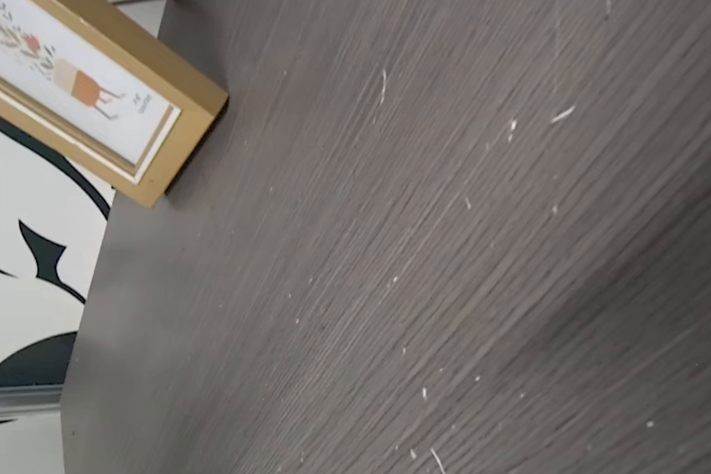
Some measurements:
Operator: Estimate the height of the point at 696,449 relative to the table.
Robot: 0.0cm
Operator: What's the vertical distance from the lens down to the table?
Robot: 12.8cm
